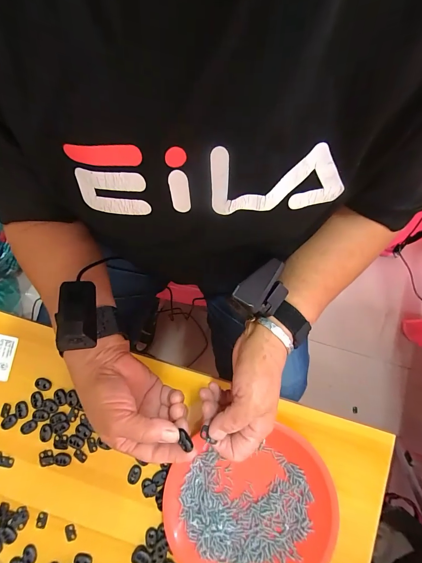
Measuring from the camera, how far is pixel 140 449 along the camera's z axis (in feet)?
0.904

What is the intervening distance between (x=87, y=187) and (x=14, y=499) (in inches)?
15.90

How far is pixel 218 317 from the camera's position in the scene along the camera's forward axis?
49.7 centimetres

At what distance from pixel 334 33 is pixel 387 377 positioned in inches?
34.53

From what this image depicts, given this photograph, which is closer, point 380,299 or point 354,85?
point 354,85

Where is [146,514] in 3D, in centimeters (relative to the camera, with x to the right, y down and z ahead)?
(-8.1, 29.0, 35.4)

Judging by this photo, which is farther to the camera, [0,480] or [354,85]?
[0,480]

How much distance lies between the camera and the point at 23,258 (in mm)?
312

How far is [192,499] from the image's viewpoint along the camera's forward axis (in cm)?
34.0

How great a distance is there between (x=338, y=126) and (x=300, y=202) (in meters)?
0.060

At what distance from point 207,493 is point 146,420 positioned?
16.7cm

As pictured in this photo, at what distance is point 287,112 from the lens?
179mm

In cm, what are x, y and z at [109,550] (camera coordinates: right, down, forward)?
(-12.4, 32.9, 34.7)

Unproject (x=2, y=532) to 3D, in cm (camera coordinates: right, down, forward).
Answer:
(-25.8, 31.0, 35.1)

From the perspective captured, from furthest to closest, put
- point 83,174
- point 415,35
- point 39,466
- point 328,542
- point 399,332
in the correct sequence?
1. point 399,332
2. point 39,466
3. point 328,542
4. point 83,174
5. point 415,35

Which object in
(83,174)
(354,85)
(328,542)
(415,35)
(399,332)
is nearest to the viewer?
(415,35)

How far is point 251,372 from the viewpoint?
0.255m

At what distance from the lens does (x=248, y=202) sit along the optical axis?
233 millimetres

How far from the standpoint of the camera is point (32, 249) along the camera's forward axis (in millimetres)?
310

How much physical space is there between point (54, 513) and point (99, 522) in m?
0.058

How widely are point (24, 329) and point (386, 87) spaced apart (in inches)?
18.09

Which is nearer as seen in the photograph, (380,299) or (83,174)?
(83,174)

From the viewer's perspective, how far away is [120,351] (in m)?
0.296
